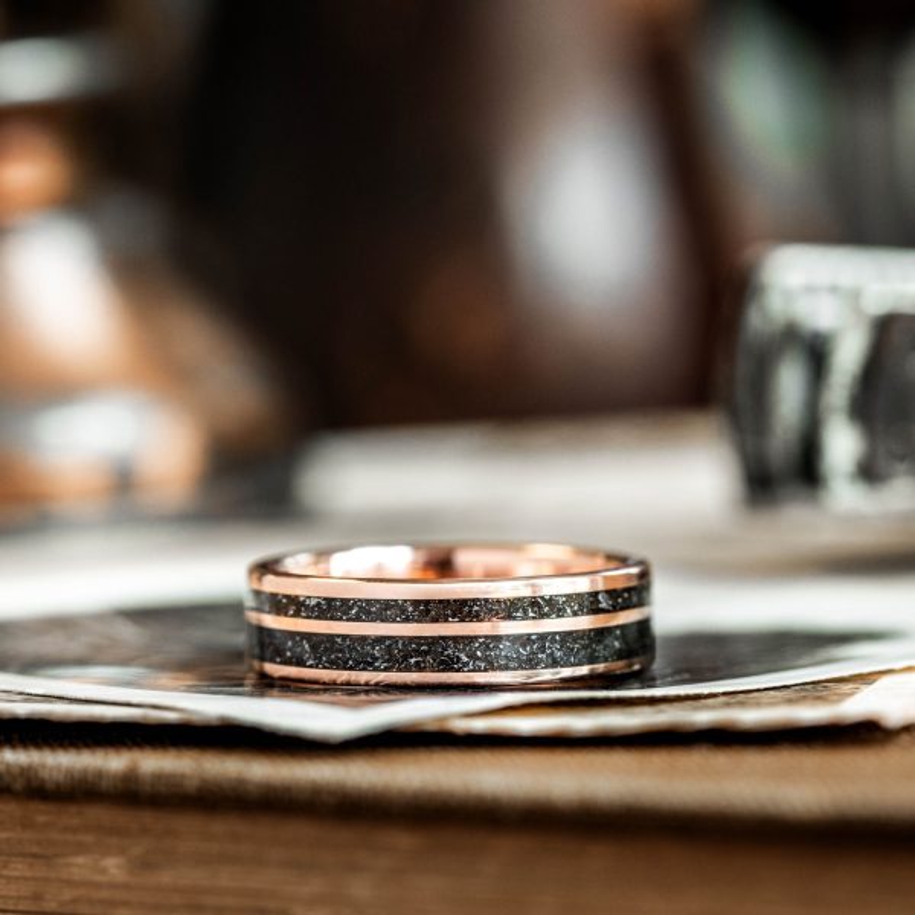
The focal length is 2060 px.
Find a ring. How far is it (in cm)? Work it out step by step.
Pixel: (447, 613)
Endpoints: (246, 616), (648, 613)
Apparent size = sqrt((648 - 246)^2 + (616 - 613)^2) = 402 px
Real size ≈ 2.2 cm
Depth = focal length * real size / apparent size = 2060 * 2.2 / 402 = 11.3 cm
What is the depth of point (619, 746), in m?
0.101
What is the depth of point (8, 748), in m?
0.104
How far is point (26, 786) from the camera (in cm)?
10.3
